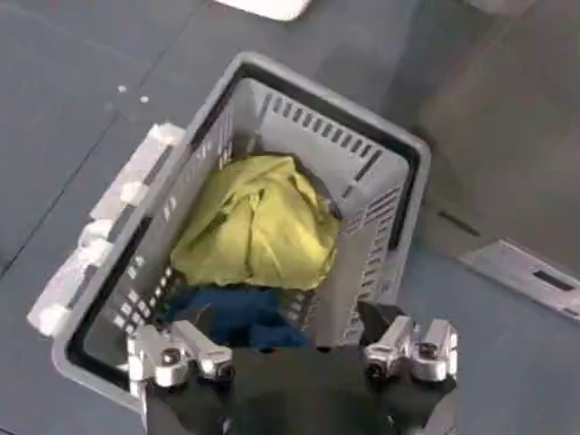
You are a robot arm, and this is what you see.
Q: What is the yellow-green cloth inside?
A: It is inside the grey basket.
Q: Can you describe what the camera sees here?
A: A grey plastic basket with slotted sides sits on a grey floor, with crumpled fabric inside it. Dark gripper parts with metallic fittings reach in from the bottom edge. Parts of other objects show around the edges of the view.
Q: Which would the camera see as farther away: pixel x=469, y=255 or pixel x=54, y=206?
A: Pixel x=469, y=255
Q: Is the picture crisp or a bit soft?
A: It is a bit soft, with fine details looking blurry.
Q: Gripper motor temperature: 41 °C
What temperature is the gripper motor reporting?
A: The gripper motor is reporting 41 °C.
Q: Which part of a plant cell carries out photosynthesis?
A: Photosynthesis takes place in the chloroplasts.
